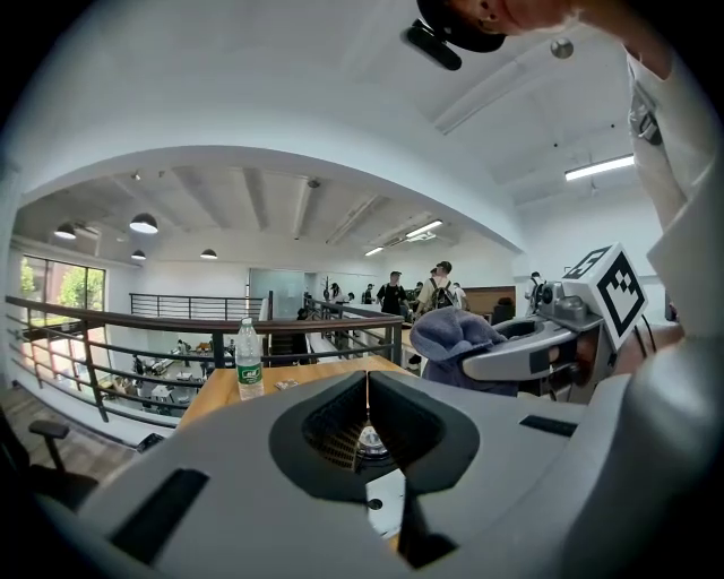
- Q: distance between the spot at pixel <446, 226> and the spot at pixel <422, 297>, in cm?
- Approx. 302.7 cm.
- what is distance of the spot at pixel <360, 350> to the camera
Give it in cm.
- Approx. 119.9 cm.
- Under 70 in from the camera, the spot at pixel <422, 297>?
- No.
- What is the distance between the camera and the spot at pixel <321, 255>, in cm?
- Approx. 561.8 cm.
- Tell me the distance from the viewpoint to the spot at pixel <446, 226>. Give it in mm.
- Approx. 4178 mm.
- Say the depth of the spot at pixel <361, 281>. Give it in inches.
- Approx. 222.1 in.
